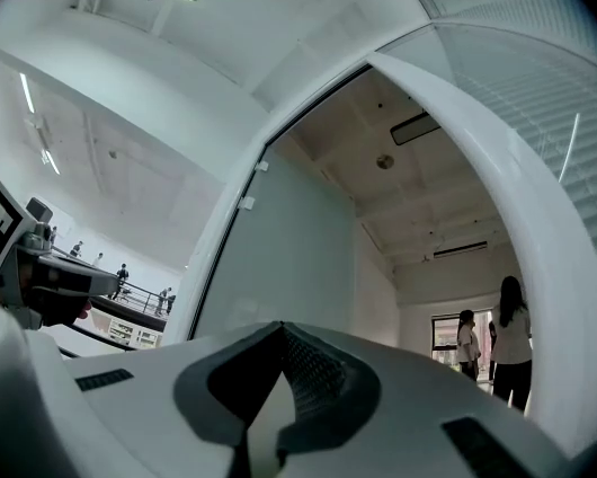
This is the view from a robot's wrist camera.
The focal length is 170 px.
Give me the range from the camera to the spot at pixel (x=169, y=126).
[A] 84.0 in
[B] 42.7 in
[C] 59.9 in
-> B
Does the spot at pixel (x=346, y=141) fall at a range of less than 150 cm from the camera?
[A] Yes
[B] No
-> B
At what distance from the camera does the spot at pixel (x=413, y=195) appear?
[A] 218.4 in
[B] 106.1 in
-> B
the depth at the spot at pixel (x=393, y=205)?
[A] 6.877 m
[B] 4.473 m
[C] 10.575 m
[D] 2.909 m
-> D
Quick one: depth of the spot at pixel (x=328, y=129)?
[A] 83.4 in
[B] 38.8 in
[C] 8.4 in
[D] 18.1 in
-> A
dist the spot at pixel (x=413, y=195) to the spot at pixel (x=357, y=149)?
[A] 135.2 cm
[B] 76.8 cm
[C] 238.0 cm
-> A
